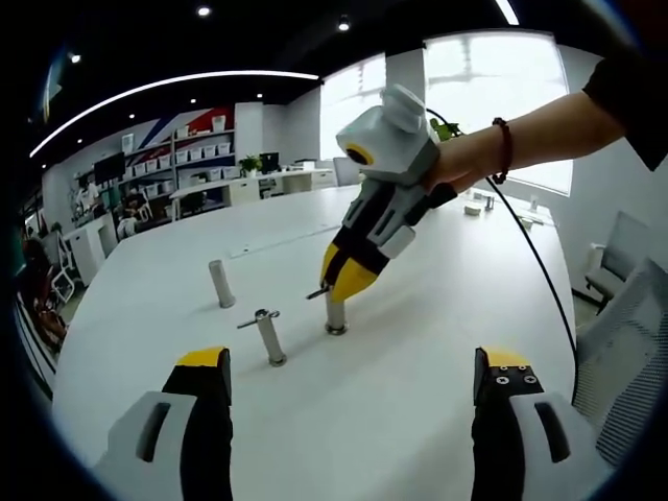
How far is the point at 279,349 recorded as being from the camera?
187mm

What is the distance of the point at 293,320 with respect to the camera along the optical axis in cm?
25.4

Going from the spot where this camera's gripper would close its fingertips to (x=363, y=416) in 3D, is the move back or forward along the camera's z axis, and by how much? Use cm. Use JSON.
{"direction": "forward", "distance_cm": 2.7}

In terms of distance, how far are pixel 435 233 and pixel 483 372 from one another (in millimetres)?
507

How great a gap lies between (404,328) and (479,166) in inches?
7.73

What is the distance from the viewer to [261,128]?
15.595 ft

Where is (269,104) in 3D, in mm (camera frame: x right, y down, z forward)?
(-2069, -3979, 4667)

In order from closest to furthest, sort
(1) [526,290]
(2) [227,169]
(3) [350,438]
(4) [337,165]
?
(3) [350,438]
(1) [526,290]
(4) [337,165]
(2) [227,169]

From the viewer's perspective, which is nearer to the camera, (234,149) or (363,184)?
(363,184)

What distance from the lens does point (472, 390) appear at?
0.15 metres

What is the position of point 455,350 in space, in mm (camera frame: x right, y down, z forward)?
(118, 105, 202)

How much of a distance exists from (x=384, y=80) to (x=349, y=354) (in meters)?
3.61

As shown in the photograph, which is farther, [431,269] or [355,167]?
[355,167]

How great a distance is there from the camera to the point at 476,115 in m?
1.75

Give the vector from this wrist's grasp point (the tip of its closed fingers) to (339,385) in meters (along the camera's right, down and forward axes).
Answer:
(-0.010, 0.060, 0.057)

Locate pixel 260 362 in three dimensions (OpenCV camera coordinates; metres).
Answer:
(-0.088, 0.111, 0.191)

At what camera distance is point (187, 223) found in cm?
69.0

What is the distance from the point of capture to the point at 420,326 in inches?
9.55

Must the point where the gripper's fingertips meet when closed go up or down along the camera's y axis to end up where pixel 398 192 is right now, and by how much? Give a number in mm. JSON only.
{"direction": "up", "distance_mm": 113}

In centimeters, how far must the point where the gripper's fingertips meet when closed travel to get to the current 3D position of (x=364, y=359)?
9.8

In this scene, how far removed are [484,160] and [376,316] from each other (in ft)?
0.71

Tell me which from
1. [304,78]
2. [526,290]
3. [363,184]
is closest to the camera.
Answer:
[363,184]

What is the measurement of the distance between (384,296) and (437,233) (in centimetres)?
32.8

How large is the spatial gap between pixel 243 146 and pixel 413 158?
5766mm

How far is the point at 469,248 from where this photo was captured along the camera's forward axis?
45.3cm

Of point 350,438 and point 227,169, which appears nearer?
point 350,438

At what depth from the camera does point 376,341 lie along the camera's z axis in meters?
0.22
